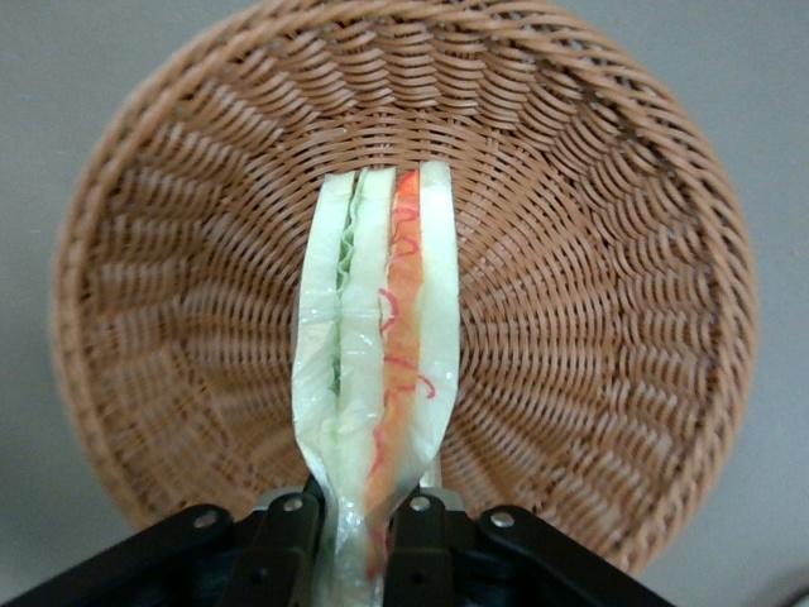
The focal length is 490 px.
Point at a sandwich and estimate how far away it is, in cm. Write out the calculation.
Location: (376, 380)
Opposite edges: (292, 383), (458, 383)
Size in the image = 458 - 292 = 166 px
Physical size ≈ 4.7 cm
Distance from the camera = focal length * physical size / size in the image = 490 * 4.7 / 166 = 13.9 cm
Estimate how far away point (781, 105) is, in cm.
23.5
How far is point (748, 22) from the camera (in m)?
0.227
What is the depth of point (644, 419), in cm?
23.1
